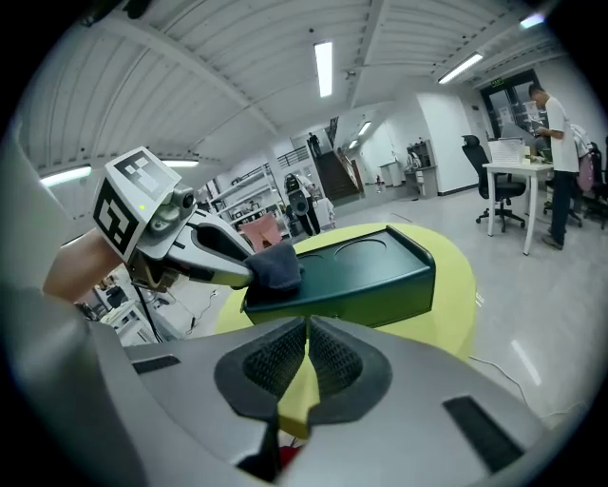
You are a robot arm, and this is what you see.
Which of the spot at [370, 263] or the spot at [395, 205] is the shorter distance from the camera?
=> spot at [370, 263]
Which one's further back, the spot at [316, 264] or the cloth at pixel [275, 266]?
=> spot at [316, 264]
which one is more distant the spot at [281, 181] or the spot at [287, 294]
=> spot at [281, 181]
